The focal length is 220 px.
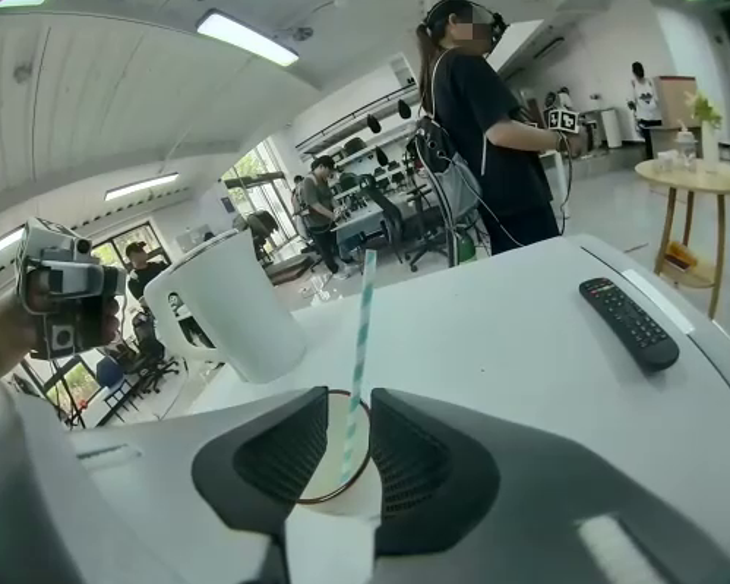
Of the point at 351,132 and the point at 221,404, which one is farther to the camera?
the point at 351,132

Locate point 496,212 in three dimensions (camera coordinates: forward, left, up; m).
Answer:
(0.706, -0.472, 0.277)

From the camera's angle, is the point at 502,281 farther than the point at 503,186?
No

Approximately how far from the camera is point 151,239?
3568 millimetres

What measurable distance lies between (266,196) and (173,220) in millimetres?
2197

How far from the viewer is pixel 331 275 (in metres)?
3.339

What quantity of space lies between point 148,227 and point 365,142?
4.832 metres

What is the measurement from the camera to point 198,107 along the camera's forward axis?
5.837 feet

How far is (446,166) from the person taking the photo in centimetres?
69.4

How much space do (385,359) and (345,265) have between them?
121.08 inches

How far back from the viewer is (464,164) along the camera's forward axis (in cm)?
67.5

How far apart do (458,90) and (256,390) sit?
3.157 ft

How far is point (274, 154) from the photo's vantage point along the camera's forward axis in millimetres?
4551

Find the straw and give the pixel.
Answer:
(360, 353)

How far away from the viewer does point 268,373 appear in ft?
1.167

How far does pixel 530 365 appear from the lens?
0.658 feet

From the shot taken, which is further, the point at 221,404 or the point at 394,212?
the point at 394,212

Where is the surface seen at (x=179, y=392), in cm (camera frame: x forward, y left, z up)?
(215.9, 232.8, -130.8)
